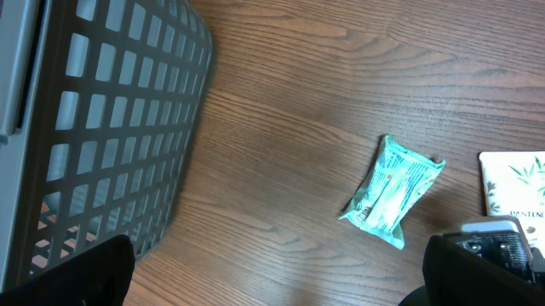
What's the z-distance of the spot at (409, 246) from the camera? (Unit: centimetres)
Depth: 36.0 centimetres.
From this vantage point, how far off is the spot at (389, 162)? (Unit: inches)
13.5 inches, roughly.
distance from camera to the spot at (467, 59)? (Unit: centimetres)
32.3 centimetres, roughly.
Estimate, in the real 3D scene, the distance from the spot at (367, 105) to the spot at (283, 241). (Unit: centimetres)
It comes to 22.3 centimetres.
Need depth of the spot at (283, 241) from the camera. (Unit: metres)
The depth is 0.402 metres.
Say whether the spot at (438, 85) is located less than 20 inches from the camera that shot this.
yes
